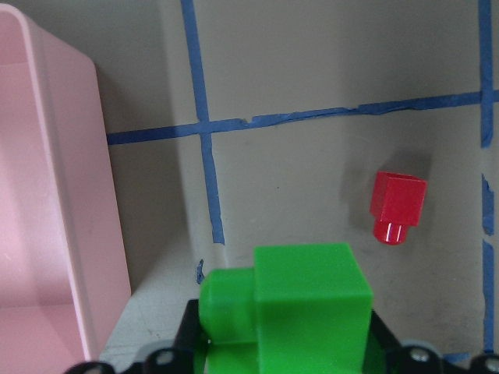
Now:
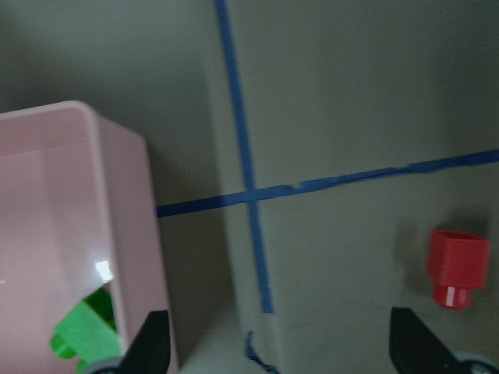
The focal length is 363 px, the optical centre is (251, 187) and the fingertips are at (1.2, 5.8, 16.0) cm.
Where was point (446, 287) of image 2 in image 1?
[386, 224]
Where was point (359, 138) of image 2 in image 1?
[313, 76]
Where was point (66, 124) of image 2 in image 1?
[4, 32]
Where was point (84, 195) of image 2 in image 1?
[32, 119]
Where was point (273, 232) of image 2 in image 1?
[225, 165]
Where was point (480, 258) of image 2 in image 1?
[418, 197]
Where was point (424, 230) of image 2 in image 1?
[370, 169]
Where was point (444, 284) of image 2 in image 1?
[384, 221]
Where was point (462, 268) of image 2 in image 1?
[402, 206]
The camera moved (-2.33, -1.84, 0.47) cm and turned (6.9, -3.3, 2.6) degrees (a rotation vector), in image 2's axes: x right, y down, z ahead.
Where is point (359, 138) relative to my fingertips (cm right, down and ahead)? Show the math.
Same point in image 1: (313, 76)
Lens distortion: small
Corrected for the turn = (313, 76) rotated by (-6.9, 3.3, -2.6) degrees = (329, 118)
Shift in x = 329 − 359 = -30 px
Pixels from centre = 329 − 251 = 78 px
Depth = (focal length × move right − pixels from centre × move ahead) ÷ shift = (363 × (-2.33) − 78 × 0.47) ÷ (-30) = (-845.79 − 36.66) ÷ (-30) = -882.45 ÷ (-30) = 29.4 cm
Right of the camera = (x − centre x) × depth ÷ focal length = (359 − 251) × 29.4 ÷ 363 = 8.7 cm
Down from the camera = (y − centre y) × depth ÷ focal length = (138 − 187) × 29.4 ÷ 363 = -4.0 cm
From the fingertips = (right, down, depth) − fingertips = (8.7, -4.0, 29.4) − (1.2, 5.8, 16.0) = (7.5, -9.8, 13.4) cm
Between the fingers? no
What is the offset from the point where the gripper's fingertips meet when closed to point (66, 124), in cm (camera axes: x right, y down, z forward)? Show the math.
Same point in image 1: (4, 32)
Lens distortion: small, but there's too little parallax to triangulate reliably
Depth by eye ≈ 25.1 cm
Right of the camera = (x − centre x) × depth ÷ focal length = (66 − 251) × 25.1 ÷ 363 = -12.8 cm
Down from the camera = (y − centre y) × depth ÷ focal length = (124 − 187) × 25.1 ÷ 363 = -4.4 cm
From the fingertips = (right, down, depth) − fingertips = (-12.8, -4.4, 25.1) − (1.2, 5.8, 16.0) = (-14.0, -10.2, 9.1) cm
Between the fingers? no
